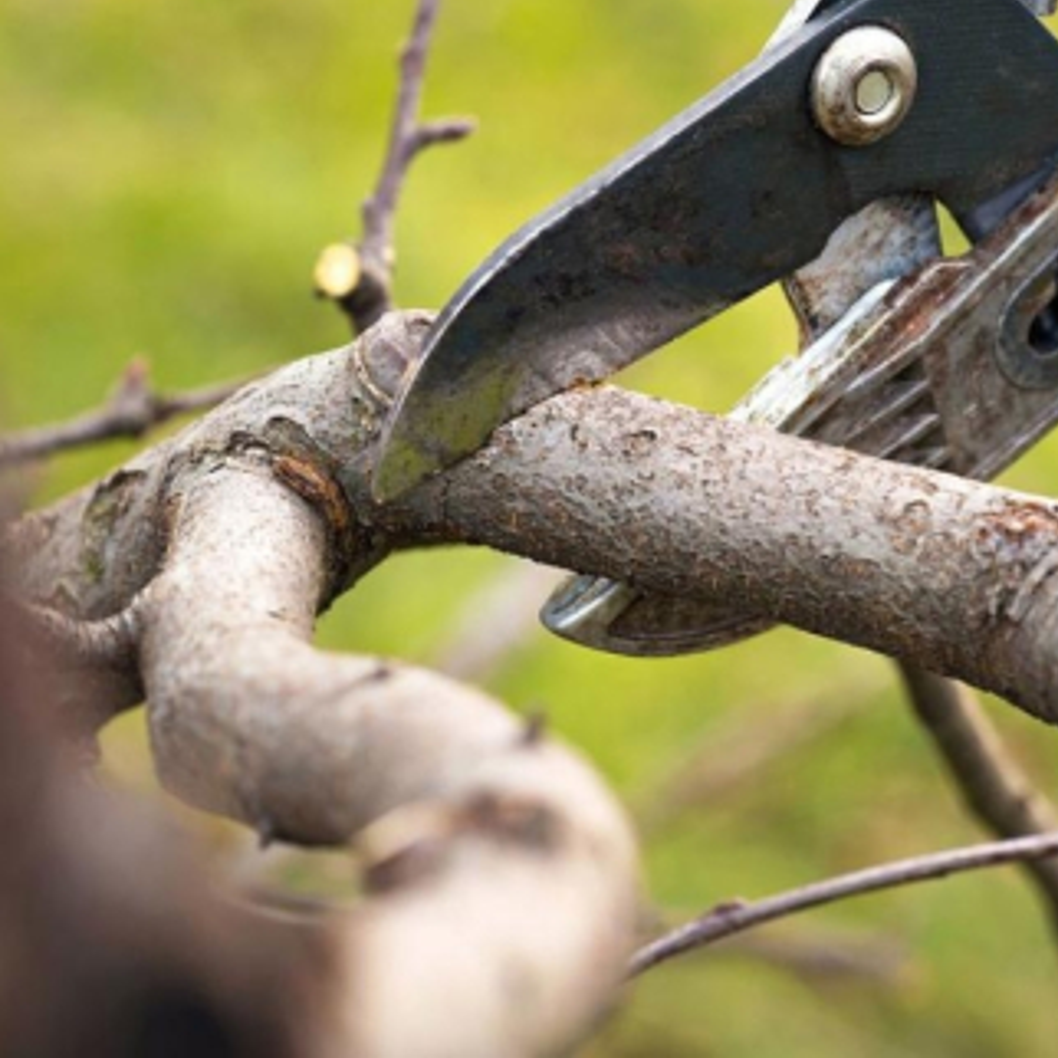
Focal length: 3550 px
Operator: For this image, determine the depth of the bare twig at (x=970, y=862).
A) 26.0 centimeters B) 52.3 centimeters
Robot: B)
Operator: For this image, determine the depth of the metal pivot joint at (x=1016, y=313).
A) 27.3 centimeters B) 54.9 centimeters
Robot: B)
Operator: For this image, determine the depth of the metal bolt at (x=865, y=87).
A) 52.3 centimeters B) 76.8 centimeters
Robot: A)
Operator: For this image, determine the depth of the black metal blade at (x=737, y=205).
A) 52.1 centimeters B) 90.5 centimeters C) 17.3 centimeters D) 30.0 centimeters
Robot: A)
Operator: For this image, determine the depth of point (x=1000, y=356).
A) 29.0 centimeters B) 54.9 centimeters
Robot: B)
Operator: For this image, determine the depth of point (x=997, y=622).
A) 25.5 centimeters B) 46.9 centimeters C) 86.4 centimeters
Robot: B)
